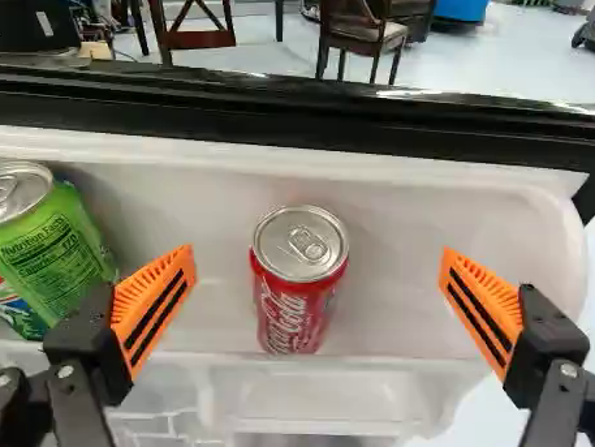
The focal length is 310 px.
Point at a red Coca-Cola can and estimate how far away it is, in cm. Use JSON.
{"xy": [301, 243], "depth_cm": 17.3}
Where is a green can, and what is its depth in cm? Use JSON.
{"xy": [12, 230], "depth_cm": 14.6}
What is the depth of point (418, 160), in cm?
17.4
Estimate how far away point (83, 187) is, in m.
0.195
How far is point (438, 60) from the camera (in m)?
2.773
